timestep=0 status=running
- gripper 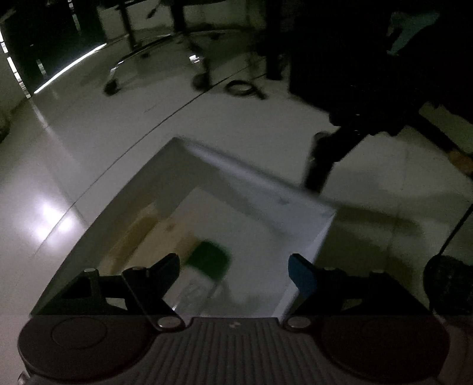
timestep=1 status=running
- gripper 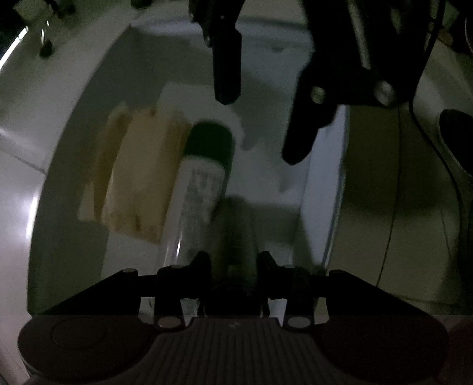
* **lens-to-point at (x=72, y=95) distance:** 32 centimetres
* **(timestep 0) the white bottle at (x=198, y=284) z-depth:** 28 centimetres
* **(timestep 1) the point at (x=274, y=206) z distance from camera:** 25 centimetres
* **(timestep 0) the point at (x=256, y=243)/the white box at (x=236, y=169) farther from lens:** the point at (x=256, y=243)
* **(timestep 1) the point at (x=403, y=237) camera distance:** 24 centimetres
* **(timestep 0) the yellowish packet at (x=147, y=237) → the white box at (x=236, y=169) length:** 14 centimetres
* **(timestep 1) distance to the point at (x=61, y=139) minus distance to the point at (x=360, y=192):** -9 centimetres
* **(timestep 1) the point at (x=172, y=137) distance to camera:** 21 centimetres
